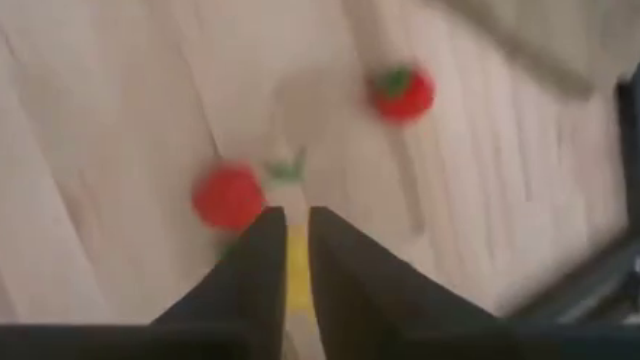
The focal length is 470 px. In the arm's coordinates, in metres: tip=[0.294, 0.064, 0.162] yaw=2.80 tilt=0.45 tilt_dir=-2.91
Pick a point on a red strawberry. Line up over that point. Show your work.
Red strawberry: pixel (401, 87)
Spot straight below the gripper: (157, 136)
Gap right in the image ≈ 0.154 m
Gap up in the image ≈ 0.029 m
Image right, in the arm's axes = (cos(yaw), sin(yaw)) = (cos(2.80), sin(2.80)) = (-0.942, 0.335)
Image up, in the arm's axes = (-sin(yaw), cos(yaw)) = (-0.335, -0.942)
Move = gap right · image right + gap up · image up = 0.154 · (-0.942, 0.335) + 0.029 · (-0.335, -0.942) = (-0.155, 0.024) m
Target = tip + move = (0.294, 0.064) + (-0.155, 0.024) = (0.139, 0.088) m
Length of the move = √((-0.155)² + 0.024²) = 0.157 m
Lined up to begin with (within 0.02 m)? 0.157 ≥ 0.02, so no
